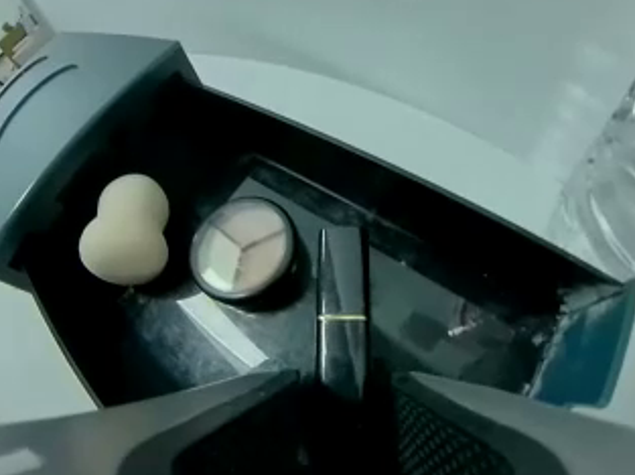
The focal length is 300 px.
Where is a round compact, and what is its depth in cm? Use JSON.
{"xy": [242, 252], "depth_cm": 12.9}
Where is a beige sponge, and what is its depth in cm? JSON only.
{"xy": [120, 232], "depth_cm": 11.6}
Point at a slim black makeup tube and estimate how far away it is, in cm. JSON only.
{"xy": [337, 309], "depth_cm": 11.3}
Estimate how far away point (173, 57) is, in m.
0.140
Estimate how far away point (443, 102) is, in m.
0.165
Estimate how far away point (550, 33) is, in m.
0.095
